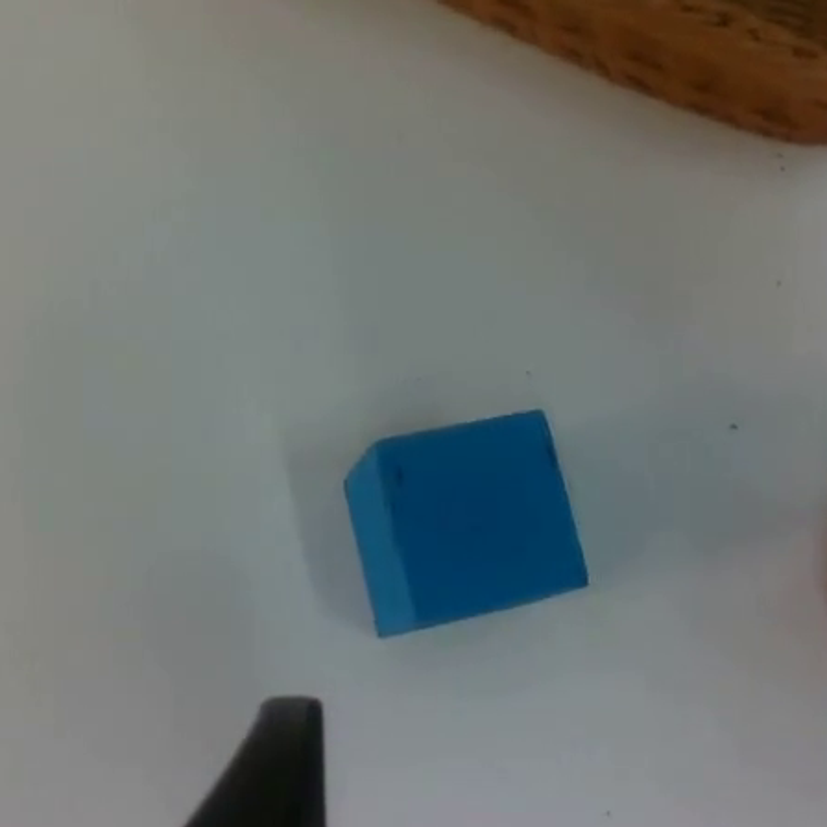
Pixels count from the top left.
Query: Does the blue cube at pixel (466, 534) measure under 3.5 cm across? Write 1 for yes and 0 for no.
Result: 0
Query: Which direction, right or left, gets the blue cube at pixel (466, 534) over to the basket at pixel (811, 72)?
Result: Right.
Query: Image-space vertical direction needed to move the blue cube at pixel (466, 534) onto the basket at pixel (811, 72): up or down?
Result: Up.
